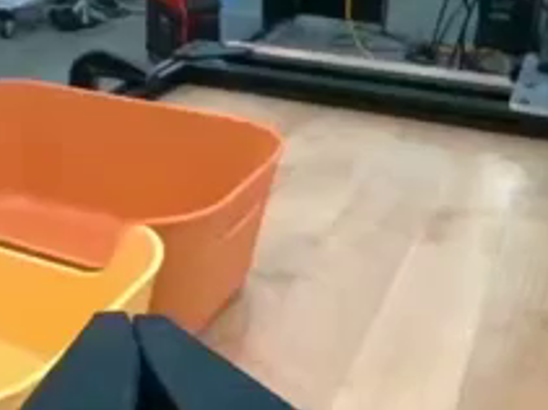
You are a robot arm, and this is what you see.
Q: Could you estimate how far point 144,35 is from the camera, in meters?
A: 4.444 meters
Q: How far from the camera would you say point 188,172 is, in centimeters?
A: 48.3 centimeters
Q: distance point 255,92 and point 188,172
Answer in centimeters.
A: 32.1 centimeters
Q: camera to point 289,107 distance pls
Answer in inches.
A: 29.9 inches
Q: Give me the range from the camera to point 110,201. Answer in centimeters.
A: 50.3 centimeters
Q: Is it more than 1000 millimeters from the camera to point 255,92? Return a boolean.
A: false
